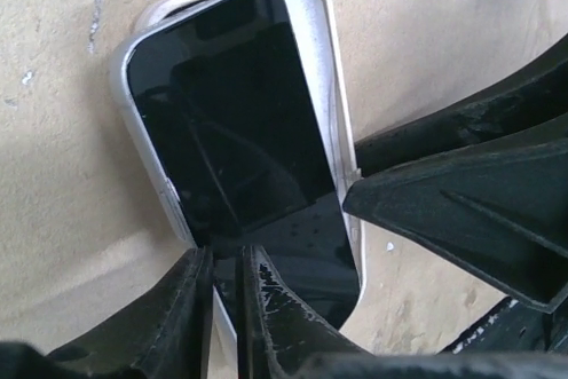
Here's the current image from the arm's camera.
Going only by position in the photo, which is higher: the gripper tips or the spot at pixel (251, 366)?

the gripper tips

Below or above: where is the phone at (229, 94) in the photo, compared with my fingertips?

above

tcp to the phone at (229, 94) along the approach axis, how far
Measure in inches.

approximately 1.7 inches

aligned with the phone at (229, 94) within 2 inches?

yes

